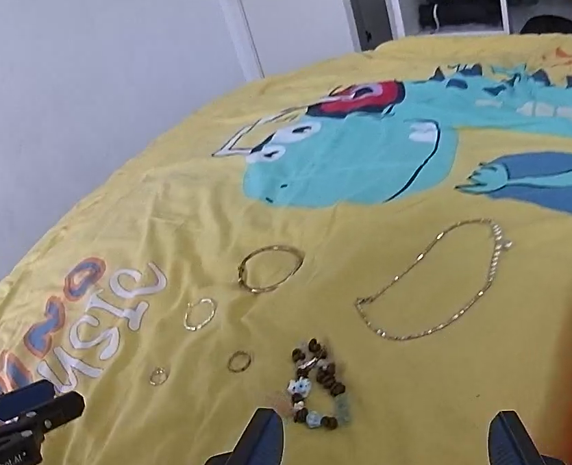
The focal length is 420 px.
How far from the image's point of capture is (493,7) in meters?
1.268

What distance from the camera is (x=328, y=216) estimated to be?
0.466 metres

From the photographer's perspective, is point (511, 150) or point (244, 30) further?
point (244, 30)

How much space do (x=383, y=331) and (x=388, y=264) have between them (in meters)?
0.079

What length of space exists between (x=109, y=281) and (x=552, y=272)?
1.693 ft

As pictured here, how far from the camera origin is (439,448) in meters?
0.217

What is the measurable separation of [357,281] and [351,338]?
0.213 feet

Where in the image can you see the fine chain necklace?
[439, 280]

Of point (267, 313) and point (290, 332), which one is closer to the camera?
point (290, 332)

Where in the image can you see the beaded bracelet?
(320, 390)

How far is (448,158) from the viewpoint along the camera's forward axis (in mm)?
490

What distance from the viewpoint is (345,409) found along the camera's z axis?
0.267m

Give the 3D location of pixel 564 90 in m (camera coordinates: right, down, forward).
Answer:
(0.452, -0.271, 0.586)

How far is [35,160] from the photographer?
4.984ft

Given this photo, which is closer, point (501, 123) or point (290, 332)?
point (290, 332)

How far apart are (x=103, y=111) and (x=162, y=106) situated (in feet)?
1.141

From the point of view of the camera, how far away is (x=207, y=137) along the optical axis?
0.919m

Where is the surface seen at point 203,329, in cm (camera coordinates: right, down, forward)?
(-8.0, 8.9, 39.2)

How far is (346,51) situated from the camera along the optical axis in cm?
182.6
